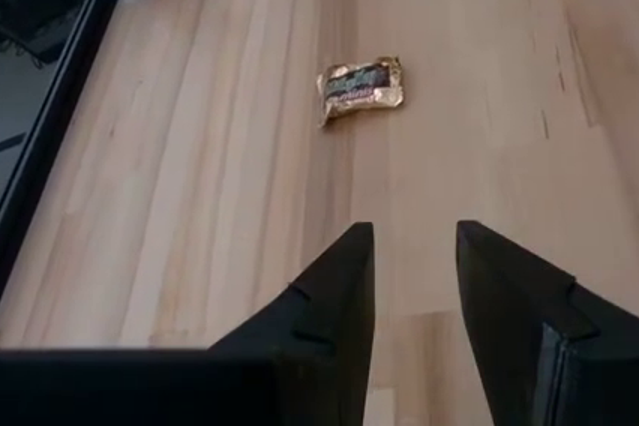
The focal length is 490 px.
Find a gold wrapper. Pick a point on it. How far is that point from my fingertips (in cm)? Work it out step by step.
Where the fingertips would meet: at (409, 245), depth ~ 11.0 cm
Gold wrapper: at (359, 87), depth ~ 25.0 cm
Forward = object depth - fingertip depth = 25.0 - 11.0 = 14.0 cm
Right of the fingertips ~ -1.3 cm
Down from the fingertips ~ -5.6 cm
Straight-line distance = sqrt(forward**2 + right**2 + down**2) = sqrt(14.0**2 + (-1.3)**2 + (-5.6)**2) = 15.1 cm
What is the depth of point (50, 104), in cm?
40.4
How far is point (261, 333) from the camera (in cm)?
6.1
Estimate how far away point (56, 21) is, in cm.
251.8
